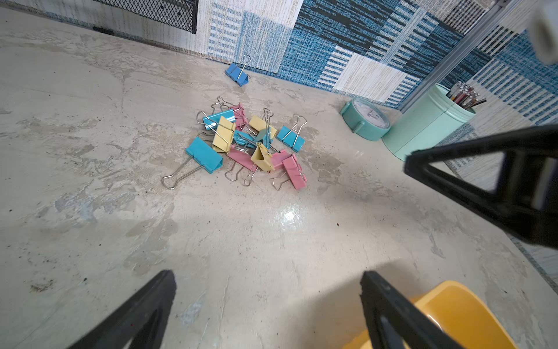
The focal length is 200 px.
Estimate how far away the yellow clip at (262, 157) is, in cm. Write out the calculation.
Real span ~ 4.1 cm
Edges: (255, 150), (274, 169)
Span in pixels = sqrt((274 - 255)**2 + (169 - 150)**2) = 27 px
Distance = focal length * real span / span in pixels = 200 * 4.1 / 27 = 30.4 cm
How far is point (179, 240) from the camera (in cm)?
21.5
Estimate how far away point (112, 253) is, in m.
0.187
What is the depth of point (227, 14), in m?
0.424
